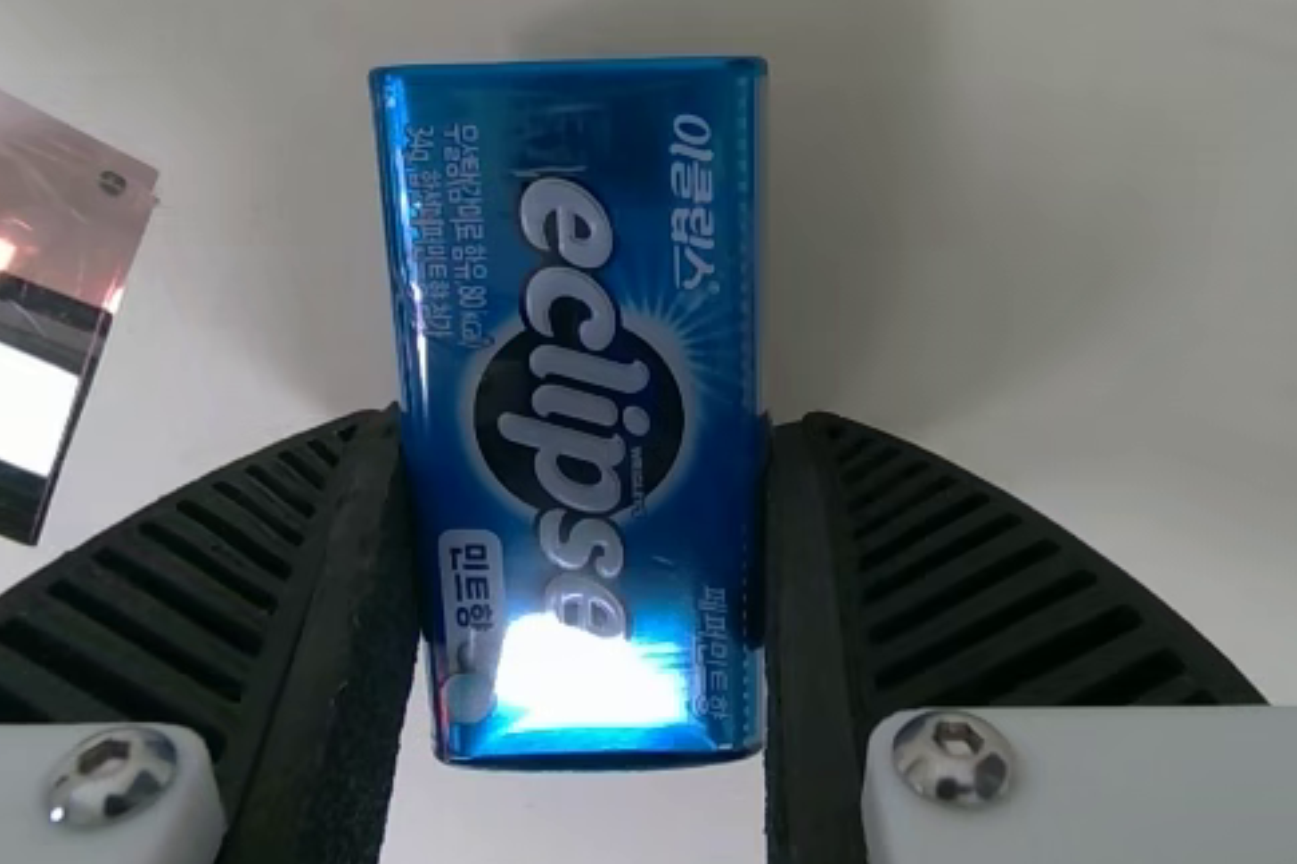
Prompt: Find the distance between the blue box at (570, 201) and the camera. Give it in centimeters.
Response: 9.9cm

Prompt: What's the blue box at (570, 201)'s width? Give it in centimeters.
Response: 3.5cm

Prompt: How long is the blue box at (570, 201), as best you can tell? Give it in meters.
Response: 0.071m

